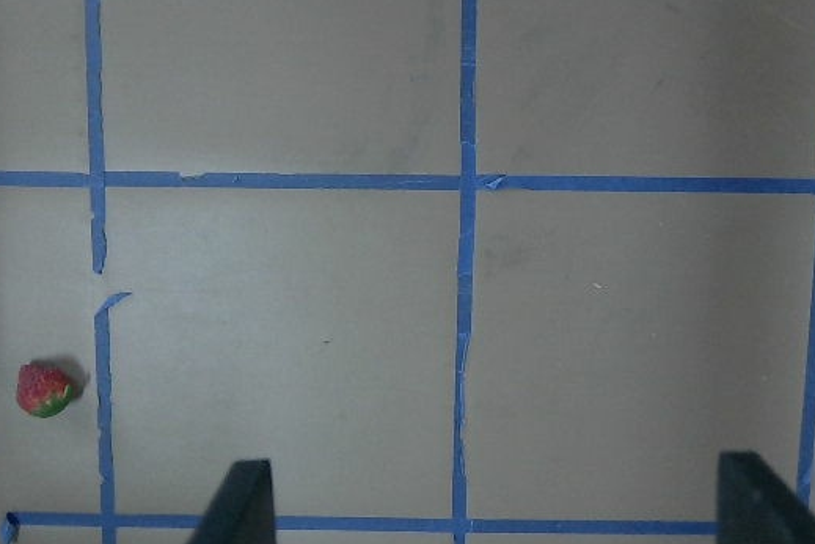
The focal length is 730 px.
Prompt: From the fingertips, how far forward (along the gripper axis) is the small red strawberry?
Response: 30.1 centimetres forward.

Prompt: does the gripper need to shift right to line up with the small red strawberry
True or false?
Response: false

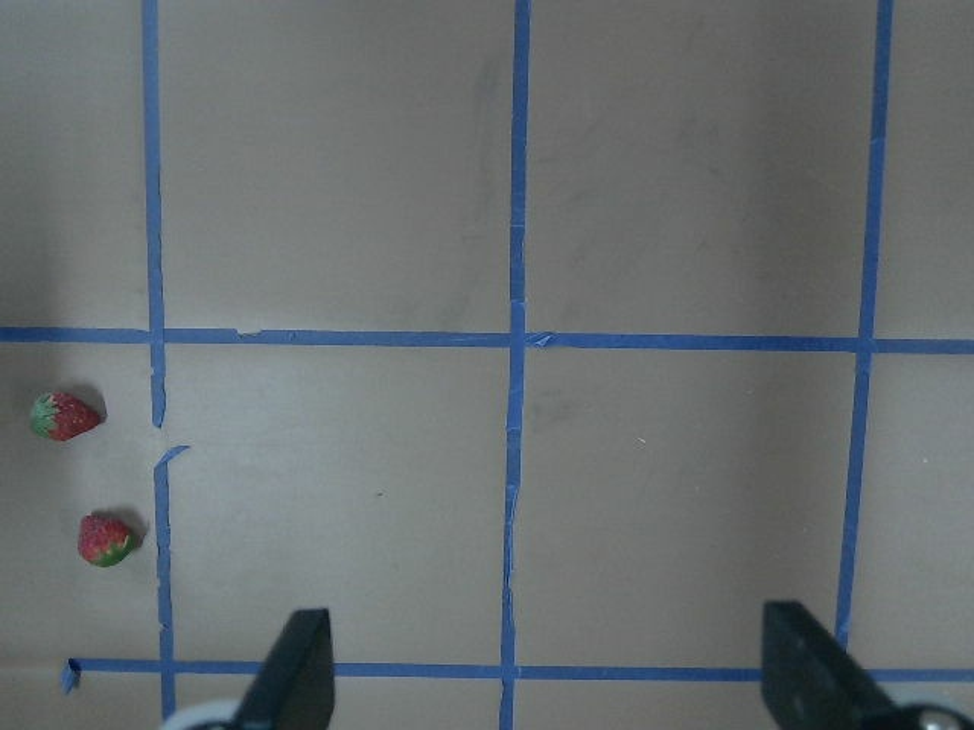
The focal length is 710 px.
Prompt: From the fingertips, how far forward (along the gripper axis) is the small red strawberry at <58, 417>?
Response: 29.5 centimetres forward.

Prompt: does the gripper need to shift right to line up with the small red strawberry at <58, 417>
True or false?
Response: false

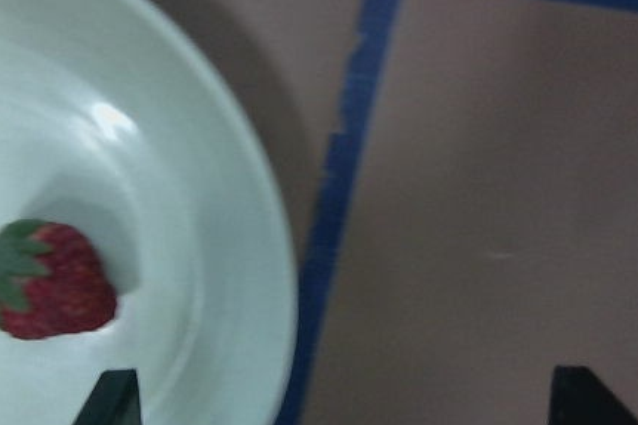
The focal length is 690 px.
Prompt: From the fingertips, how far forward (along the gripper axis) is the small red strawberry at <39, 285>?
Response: 2.7 centimetres forward.

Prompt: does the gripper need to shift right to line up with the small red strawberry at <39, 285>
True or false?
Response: false

